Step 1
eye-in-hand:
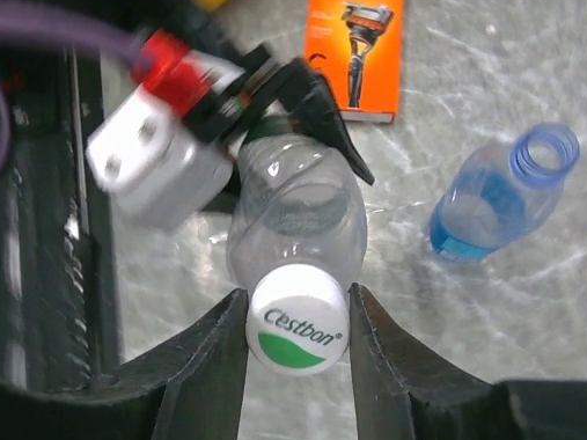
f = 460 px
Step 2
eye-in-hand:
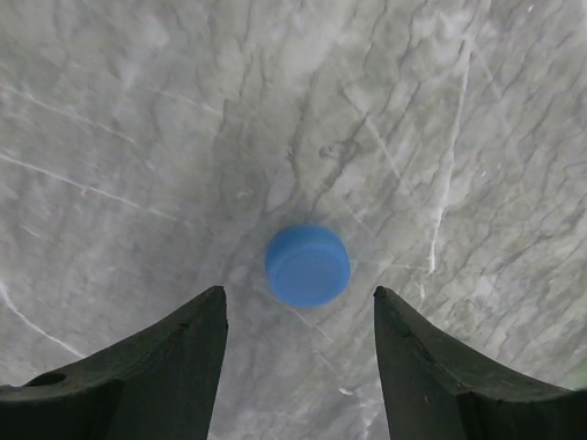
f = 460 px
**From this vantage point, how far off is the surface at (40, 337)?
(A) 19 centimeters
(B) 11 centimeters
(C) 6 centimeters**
A

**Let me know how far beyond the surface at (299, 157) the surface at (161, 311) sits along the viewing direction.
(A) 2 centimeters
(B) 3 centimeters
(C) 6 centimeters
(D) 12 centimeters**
B

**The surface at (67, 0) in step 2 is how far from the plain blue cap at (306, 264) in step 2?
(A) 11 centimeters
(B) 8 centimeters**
A

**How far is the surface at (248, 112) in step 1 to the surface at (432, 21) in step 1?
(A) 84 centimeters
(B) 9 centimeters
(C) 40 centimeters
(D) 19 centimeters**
C

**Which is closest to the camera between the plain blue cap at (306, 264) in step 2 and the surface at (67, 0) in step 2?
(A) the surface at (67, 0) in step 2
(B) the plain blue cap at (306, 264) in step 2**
A

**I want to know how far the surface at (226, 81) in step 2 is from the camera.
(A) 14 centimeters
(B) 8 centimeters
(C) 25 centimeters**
A

